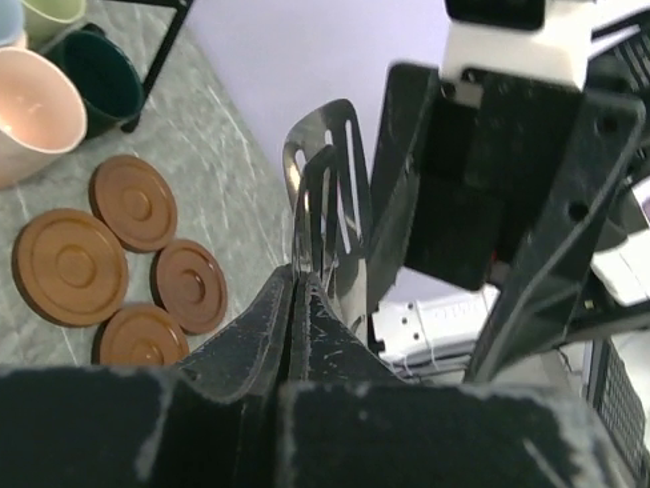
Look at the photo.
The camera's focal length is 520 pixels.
the spot at <49, 19> depth estimate: 16.8 in
depth reading for the spot at <128, 264>: 20.8 in
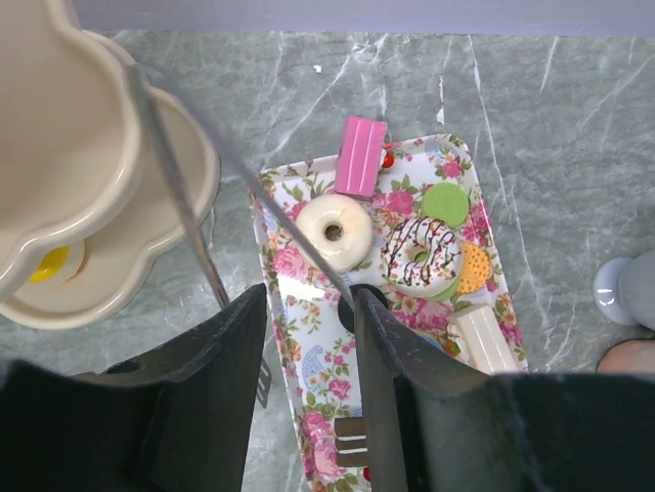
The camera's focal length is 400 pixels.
the spot at <269, 127> depth estimate: 15.5 in
depth reading for the spot at <88, 92>: 9.7 in
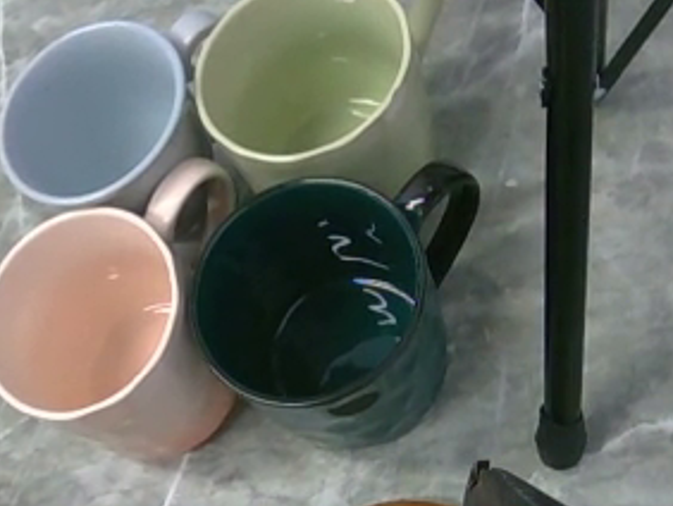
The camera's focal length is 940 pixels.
the spot at <650, 325> depth estimate: 15.4 in
depth reading for the spot at <1, 53>: 21.6 in
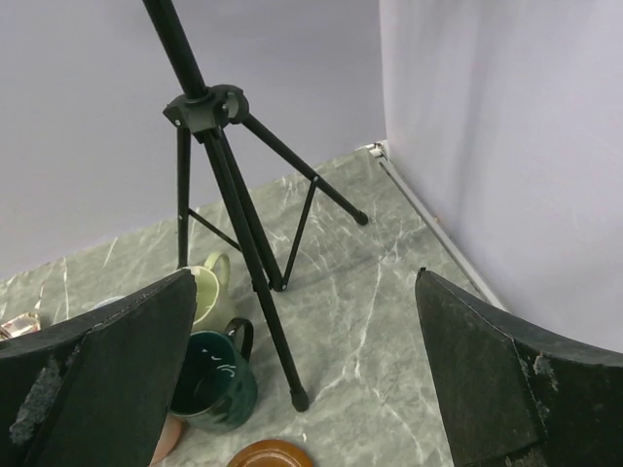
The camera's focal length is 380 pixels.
the spot at <299, 297> depth estimate: 20.6 in
depth reading for the spot at <63, 111>: 20.3 in
